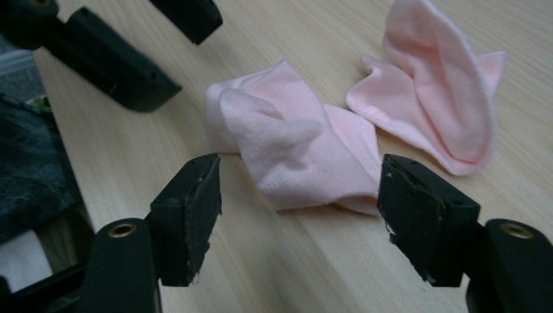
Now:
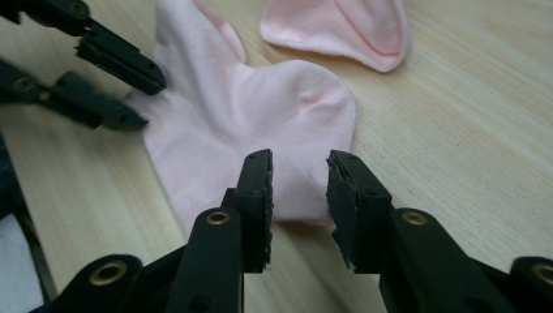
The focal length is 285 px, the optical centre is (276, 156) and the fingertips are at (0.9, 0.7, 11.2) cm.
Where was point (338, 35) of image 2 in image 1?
[419, 130]
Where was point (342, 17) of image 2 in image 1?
[420, 112]
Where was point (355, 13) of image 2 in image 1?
[440, 116]
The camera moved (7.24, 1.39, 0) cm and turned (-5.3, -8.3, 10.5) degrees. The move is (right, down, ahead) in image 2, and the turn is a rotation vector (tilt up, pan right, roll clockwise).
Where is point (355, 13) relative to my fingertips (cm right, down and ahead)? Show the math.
Match in image 1: (440, 116)
Lens distortion: small
With the camera's turn undone = (440, 116) rotated by (5.3, 8.3, -10.5) degrees = (491, 46)
Shift in x = 491 − 355 = 136 px
Pixels from centre = 491 − 276 = 215 px
Depth = (focal length × move right − pixels from centre × move ahead) ÷ shift = (285 × 7.24 − 215 × 0) ÷ 136 = (2063.4 − 0) ÷ 136 = 2063.4 ÷ 136 = 15.2 cm
Right of the camera = (x − centre x) × depth ÷ focal length = (355 − 276) × 15.2 ÷ 285 = 4.2 cm
Down from the camera = (y − centre y) × depth ÷ focal length = (13 − 156) × 15.2 ÷ 285 = -7.6 cm
From the fingertips = (right, down, depth) − fingertips = (4.2, -7.6, 15.2) − (0.9, 0.7, 11.2) = (3.3, -8.3, 4.0) cm
Is that point where the fingertips would close? no
